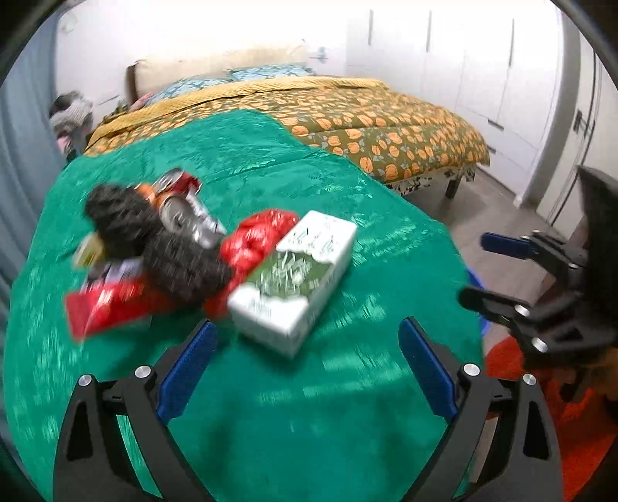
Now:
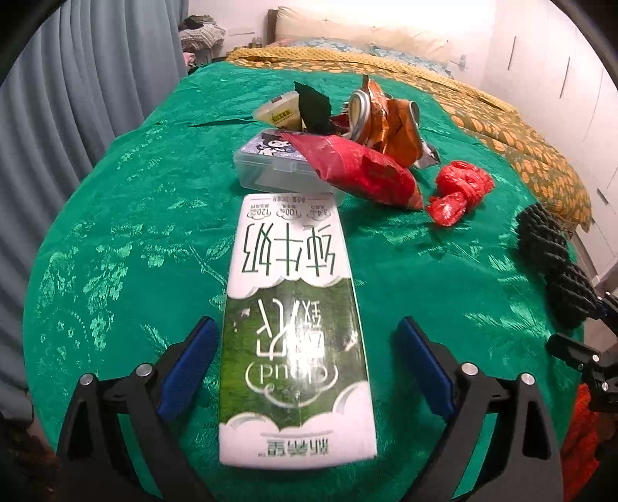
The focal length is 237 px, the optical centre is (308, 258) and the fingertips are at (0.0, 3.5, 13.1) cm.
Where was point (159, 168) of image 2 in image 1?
[44, 320]
